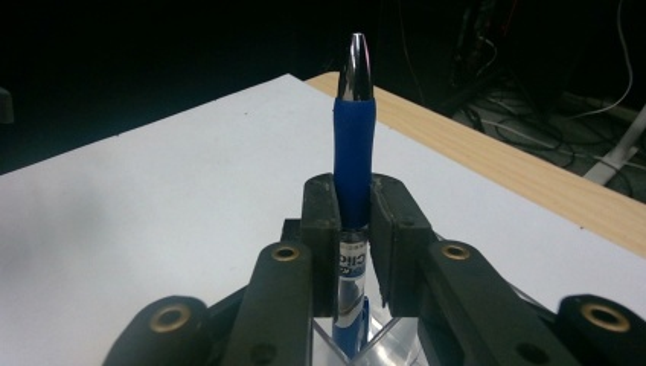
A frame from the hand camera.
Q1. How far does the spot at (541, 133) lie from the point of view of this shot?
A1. Estimated at 1.45 m.

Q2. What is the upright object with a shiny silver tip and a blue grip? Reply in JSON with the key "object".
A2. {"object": "pen"}

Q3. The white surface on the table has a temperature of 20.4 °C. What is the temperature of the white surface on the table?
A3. The white surface's temperature is 20.4 °C.

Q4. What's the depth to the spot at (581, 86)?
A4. Around 1.41 m.

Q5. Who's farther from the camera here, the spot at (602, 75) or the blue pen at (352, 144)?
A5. That would be the spot at (602, 75).

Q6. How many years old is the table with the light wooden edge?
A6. The photo can't show how old the table is, so I can't tell.

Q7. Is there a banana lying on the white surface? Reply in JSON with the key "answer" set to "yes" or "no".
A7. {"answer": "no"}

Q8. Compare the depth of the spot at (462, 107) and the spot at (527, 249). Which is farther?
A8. I think the spot at (462, 107).

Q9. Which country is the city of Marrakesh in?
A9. Marrakesh is in Morocco.

